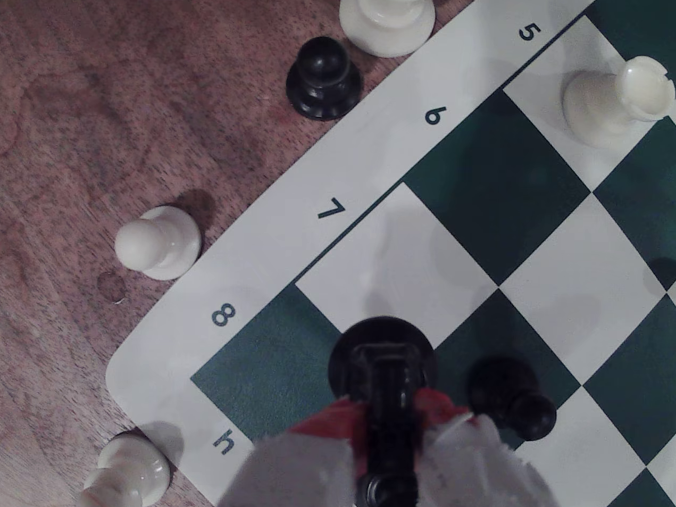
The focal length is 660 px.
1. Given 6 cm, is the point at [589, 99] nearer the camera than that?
no
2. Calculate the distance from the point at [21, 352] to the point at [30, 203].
4.2 cm
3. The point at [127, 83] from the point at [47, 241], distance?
4.8 cm
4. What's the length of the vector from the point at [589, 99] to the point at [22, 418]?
18.0 cm
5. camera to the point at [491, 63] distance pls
16.4 cm
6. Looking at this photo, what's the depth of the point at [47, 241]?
16.4 cm
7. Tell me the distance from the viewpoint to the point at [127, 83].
16.3 cm
